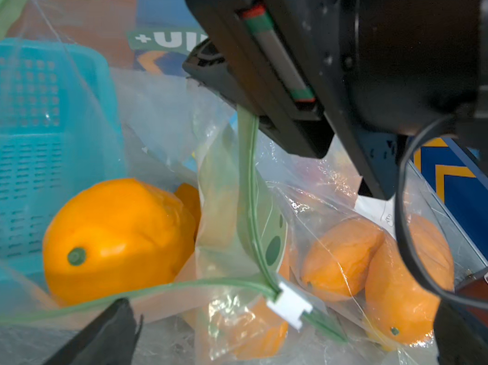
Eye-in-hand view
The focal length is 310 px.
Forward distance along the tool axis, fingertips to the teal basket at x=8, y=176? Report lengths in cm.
Depth-wise, along the approach, the teal basket at x=8, y=176 lies in front of the fingers by 21.8 centimetres.
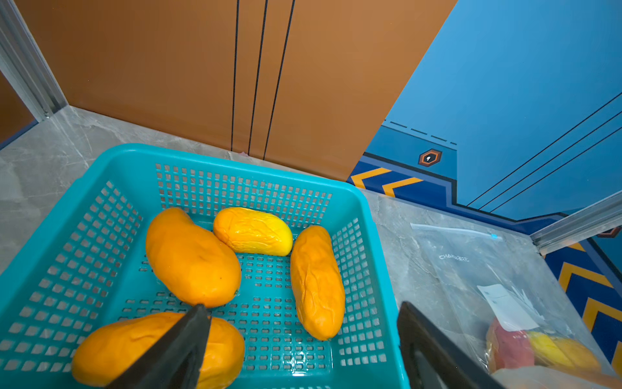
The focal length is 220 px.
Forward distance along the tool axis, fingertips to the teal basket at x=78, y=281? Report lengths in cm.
Depth-wise, along the approach, the teal basket at x=78, y=281 lies in front of the fingers by 9.7 centimetres.
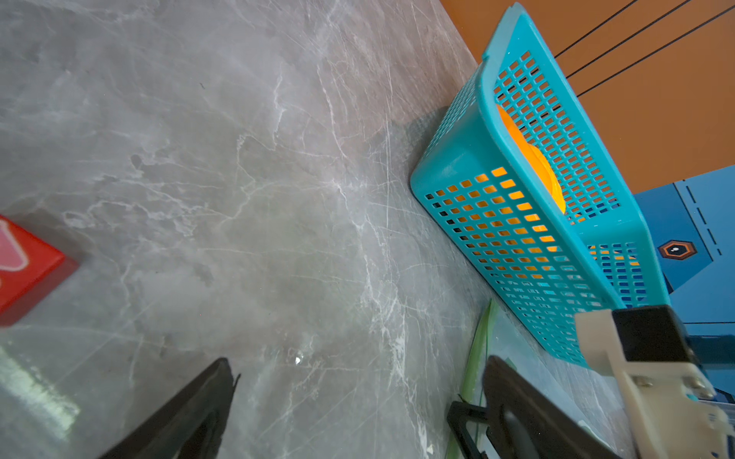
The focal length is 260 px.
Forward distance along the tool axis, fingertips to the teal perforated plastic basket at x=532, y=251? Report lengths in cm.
Depth-wise, along the approach, the teal perforated plastic basket at x=532, y=251 lies in front of the fingers by 11.2 centimetres.
